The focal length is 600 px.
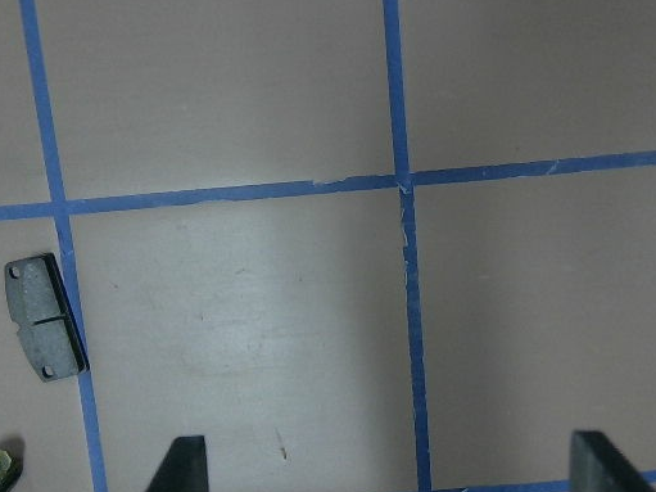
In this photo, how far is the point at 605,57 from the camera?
394 millimetres

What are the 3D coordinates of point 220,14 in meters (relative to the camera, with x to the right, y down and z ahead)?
(-0.071, -0.153, 0.396)

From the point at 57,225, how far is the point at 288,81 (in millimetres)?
192

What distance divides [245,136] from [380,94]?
9.7cm

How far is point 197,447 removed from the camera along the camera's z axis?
0.435ft

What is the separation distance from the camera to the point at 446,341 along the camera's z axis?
445mm

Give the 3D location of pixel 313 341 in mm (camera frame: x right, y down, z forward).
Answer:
(-10, 70, 446)

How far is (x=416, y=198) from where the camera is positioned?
0.42 metres

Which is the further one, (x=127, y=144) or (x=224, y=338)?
(x=224, y=338)

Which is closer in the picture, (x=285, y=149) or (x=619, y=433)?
(x=285, y=149)

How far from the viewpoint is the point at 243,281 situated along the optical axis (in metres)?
0.44

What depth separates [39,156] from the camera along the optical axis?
418mm

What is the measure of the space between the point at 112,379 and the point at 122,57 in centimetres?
23.3

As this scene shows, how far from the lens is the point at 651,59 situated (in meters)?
0.39

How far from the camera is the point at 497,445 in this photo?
18.26 inches

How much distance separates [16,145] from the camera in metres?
0.42

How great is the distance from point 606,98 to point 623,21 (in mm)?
50

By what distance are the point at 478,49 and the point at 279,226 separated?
7.16 inches

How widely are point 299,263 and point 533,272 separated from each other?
0.554 ft

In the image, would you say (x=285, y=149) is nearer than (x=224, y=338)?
Yes

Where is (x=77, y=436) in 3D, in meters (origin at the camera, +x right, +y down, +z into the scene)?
(-0.190, 0.144, 0.464)
